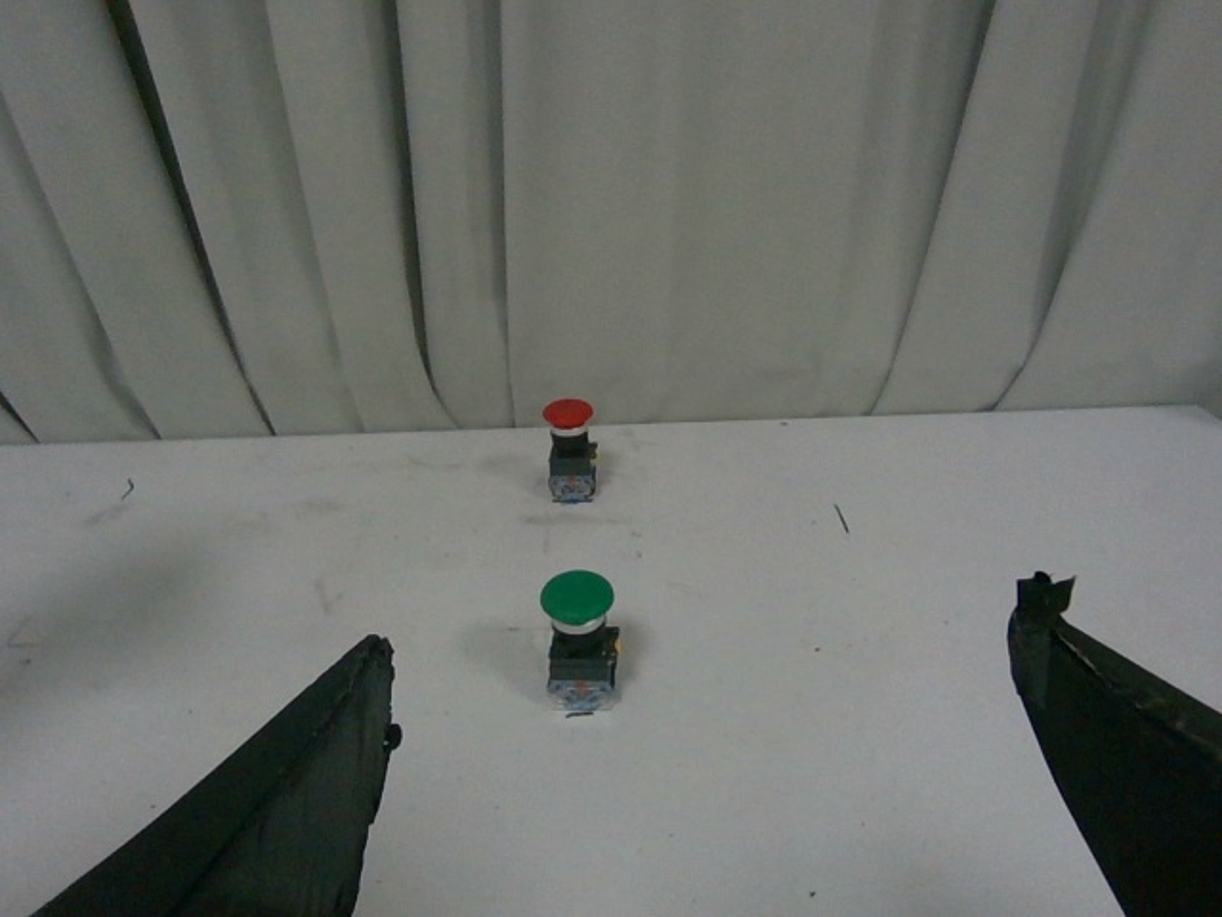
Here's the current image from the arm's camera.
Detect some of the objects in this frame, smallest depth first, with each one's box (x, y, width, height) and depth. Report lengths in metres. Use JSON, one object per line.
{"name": "green push button", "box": [540, 569, 75, 58], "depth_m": 0.393}
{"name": "red push button", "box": [542, 399, 52, 31], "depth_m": 0.579}

